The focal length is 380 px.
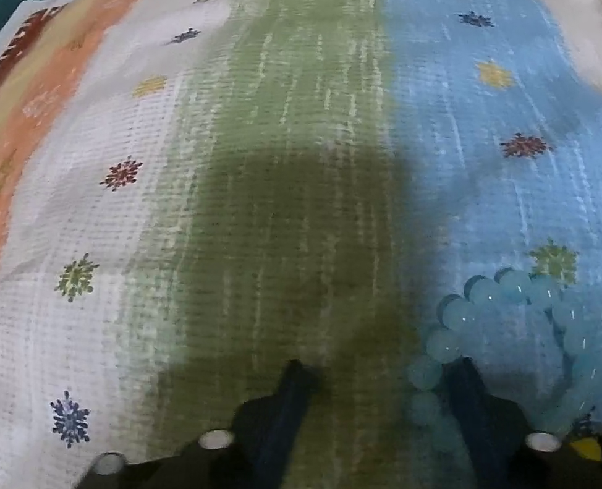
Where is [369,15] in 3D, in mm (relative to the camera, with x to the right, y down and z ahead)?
(34, -142, 201)

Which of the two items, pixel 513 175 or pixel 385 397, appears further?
pixel 513 175

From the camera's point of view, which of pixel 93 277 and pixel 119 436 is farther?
pixel 93 277

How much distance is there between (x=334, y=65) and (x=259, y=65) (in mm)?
41

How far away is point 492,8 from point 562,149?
13.5 cm

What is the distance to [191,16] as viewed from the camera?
237 mm

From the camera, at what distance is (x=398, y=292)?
0.121 metres

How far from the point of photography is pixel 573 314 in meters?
0.104

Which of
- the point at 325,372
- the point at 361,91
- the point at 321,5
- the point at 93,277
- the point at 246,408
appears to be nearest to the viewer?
the point at 246,408

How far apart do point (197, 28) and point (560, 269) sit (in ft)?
0.839

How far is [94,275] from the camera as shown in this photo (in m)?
0.143

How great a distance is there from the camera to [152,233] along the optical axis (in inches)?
5.85

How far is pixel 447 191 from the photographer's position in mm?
135

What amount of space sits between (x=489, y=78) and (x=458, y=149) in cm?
5.8

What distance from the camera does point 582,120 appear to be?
0.459 ft

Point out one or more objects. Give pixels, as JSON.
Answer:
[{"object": "blue bead bracelet", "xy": [521, 339]}]

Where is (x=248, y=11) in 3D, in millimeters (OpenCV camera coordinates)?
(-44, -159, 225)

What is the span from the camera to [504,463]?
0.061 meters
